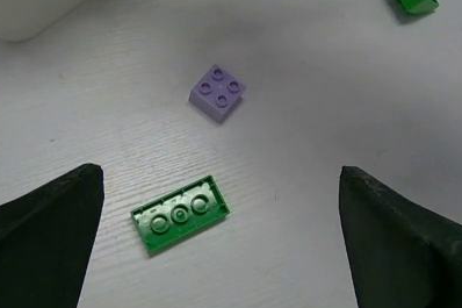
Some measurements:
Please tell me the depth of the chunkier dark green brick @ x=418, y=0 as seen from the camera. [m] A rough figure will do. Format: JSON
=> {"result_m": 0.42}
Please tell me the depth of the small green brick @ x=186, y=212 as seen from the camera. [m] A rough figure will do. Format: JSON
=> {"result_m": 0.33}
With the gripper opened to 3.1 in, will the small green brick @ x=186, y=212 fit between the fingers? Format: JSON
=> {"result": true}
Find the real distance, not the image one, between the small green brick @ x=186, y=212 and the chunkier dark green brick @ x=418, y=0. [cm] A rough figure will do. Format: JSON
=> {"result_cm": 28}
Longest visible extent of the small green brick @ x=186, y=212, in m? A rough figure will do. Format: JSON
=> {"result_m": 0.06}
